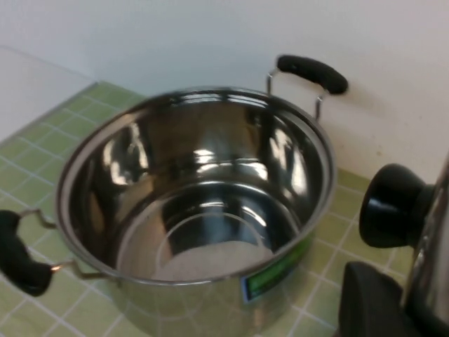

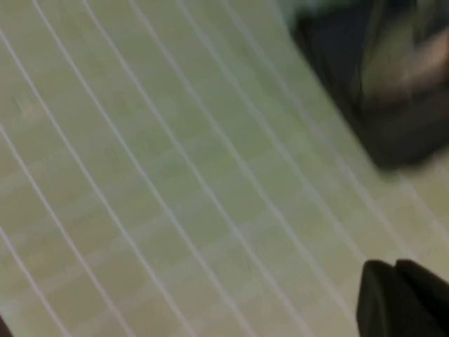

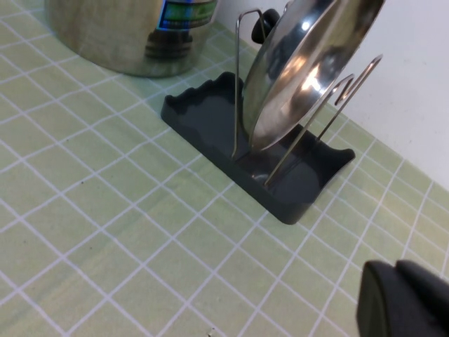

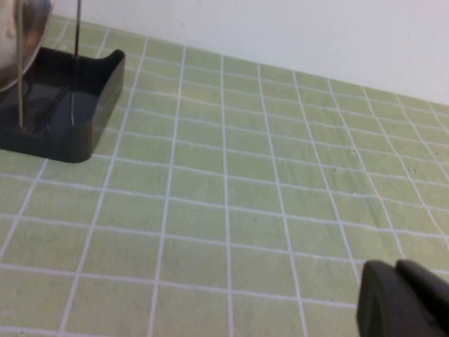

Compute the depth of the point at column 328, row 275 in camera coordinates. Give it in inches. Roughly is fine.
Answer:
13
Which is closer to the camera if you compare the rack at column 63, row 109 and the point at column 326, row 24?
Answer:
rack at column 63, row 109
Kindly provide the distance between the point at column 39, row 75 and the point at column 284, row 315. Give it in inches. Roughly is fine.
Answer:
13
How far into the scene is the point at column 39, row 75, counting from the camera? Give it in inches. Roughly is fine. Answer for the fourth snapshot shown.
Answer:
17
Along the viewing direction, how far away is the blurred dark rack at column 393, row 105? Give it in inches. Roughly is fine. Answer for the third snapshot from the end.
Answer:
17
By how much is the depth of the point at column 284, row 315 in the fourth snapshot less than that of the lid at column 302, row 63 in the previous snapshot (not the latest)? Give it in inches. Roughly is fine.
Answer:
7
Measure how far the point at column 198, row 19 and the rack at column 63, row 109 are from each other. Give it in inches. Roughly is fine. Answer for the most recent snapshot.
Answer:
9
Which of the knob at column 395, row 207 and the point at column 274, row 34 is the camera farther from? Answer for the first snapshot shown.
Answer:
point at column 274, row 34
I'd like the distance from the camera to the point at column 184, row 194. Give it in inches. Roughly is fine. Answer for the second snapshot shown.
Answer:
15
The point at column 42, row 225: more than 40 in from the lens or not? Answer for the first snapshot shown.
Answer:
no
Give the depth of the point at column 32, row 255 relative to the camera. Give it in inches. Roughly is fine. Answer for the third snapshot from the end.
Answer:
14
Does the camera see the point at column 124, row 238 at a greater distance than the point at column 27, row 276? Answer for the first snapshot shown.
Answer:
yes
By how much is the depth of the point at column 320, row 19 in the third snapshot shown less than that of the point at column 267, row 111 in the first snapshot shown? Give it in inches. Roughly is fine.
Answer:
4
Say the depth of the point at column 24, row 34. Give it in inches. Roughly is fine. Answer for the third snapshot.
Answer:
20
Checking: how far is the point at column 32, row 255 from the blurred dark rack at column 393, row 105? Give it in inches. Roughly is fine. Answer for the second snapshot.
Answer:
14
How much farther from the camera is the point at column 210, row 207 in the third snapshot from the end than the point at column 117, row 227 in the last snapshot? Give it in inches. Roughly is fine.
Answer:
3
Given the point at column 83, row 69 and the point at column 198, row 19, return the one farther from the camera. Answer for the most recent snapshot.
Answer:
point at column 198, row 19
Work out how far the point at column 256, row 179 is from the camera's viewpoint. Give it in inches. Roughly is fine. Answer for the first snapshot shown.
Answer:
19
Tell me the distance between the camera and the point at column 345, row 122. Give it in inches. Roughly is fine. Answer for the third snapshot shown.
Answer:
25
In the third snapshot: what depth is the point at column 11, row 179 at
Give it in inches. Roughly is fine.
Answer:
14
